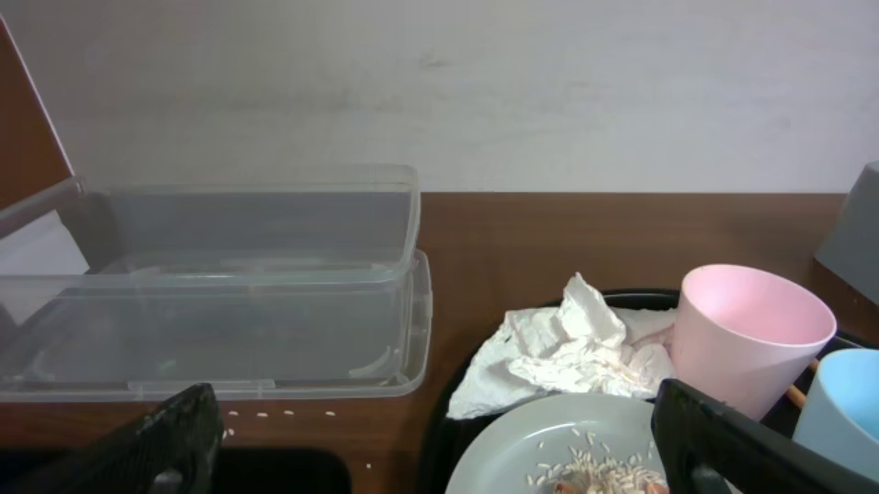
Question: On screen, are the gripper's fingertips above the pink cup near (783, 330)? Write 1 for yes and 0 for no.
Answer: 0.

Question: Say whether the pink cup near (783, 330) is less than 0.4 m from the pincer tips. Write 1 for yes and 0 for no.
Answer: 1

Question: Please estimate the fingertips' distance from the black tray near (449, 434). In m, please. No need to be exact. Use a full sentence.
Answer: The black tray near (449, 434) sits 0.20 m from the gripper's fingertips.

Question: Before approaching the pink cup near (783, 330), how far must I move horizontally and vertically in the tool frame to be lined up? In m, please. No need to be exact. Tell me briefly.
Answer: Move 0.21 m right and 0.09 m down.

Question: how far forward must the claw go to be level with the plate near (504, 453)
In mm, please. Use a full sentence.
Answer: To be level with the plate near (504, 453), the gripper must still advance 110 mm.

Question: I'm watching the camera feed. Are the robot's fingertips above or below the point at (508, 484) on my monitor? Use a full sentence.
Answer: The robot's fingertips appear above the point at (508, 484) in the image.

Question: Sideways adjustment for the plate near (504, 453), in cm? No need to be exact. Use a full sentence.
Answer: I need to move sideways to line up with the plate near (504, 453), and the move is 4 cm right.

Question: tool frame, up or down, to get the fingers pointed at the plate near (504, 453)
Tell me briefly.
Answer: The gripper should go down.

